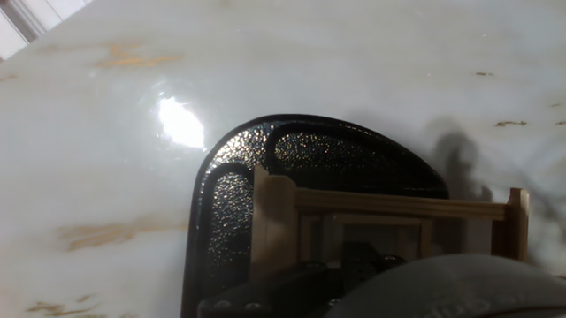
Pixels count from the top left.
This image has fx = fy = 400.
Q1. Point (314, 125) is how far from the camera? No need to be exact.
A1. ~22 centimeters.

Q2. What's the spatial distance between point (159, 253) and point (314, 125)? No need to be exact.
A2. ~11 centimeters.

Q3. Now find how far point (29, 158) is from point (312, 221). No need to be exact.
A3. ~15 centimeters.

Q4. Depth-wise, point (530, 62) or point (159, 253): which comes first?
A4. Point (159, 253).

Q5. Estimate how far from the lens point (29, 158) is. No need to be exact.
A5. ~21 centimeters.

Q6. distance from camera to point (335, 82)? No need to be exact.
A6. ~24 centimeters.

